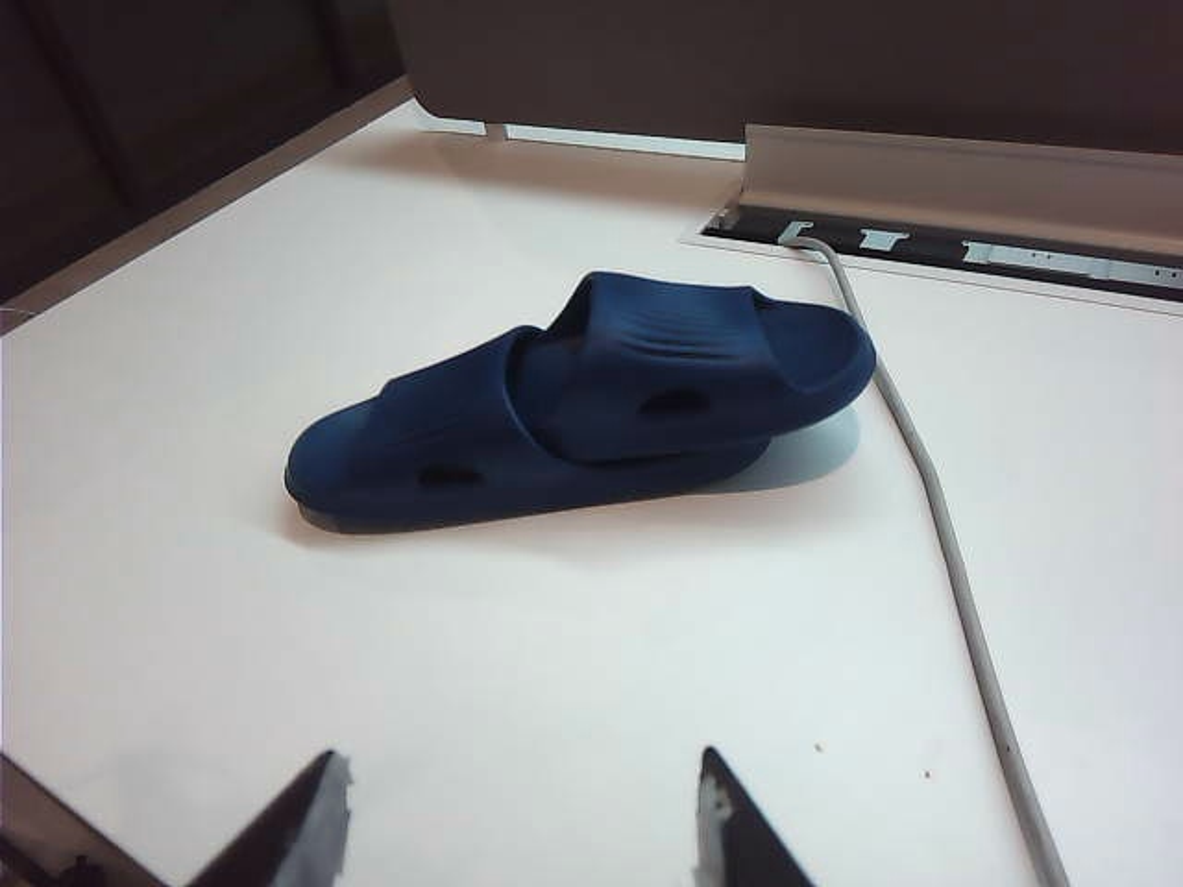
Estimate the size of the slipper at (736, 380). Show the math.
Real size ≈ 18.3 cm
Opposite edges: (522, 359), (857, 393)
Size in pixels = √((857 - 522)² + (393 - 359)²) = 337 px
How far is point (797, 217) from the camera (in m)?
0.702
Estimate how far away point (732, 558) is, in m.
0.431
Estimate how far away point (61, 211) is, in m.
2.735
